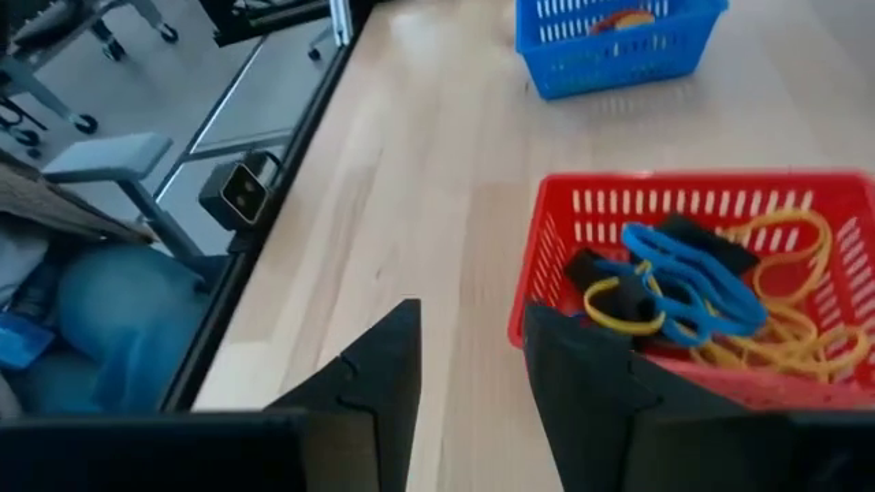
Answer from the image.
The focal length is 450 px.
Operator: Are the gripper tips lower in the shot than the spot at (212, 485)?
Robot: no
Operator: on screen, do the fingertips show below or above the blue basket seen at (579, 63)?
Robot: below
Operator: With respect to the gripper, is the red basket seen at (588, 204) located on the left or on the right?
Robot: right
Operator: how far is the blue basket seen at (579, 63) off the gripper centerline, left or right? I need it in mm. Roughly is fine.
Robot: 106 mm to the right
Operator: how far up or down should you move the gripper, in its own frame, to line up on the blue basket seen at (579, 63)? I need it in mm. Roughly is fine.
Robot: 67 mm up
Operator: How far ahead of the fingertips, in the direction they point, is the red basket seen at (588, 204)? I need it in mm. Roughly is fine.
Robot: 163 mm
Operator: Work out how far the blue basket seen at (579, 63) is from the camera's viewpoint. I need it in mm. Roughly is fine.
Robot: 362 mm
